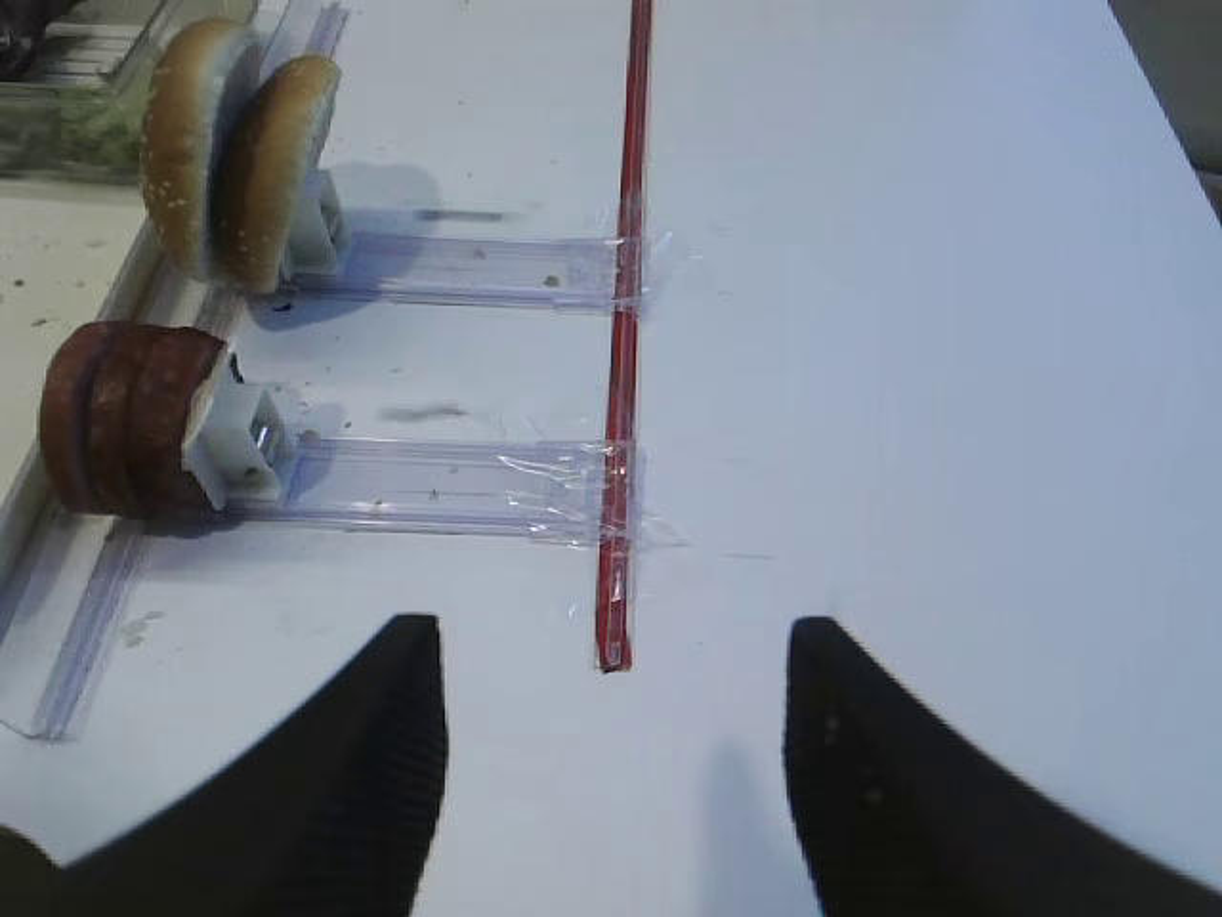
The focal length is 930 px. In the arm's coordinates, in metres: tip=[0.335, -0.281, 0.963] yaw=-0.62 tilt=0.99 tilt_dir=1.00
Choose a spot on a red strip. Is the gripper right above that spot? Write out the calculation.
Red strip: at (613, 602)
Spot straight below the gripper: (646, 904)
Offset right in the image ≈ -0.010 m
Offset up in the image ≈ 0.090 m
Image right, in the arm's axes = (cos(yaw), sin(yaw)) = (cos(-0.62), sin(-0.62)) = (0.814, -0.581)
Image up, in the arm's axes = (-sin(yaw), cos(yaw)) = (0.581, 0.814)
Move = offset right × image right + offset up × image up = -0.010 × (0.814, -0.581) + 0.090 × (0.581, 0.814) = (0.044, 0.079) m
Target = tip + move = (0.335, -0.281) + (0.044, 0.079) = (0.379, -0.202) m
Length of the move = √(0.044² + 0.079²) = 0.090 m
Lined up (within 0.02 m)? 0.090 ≥ 0.02, so no
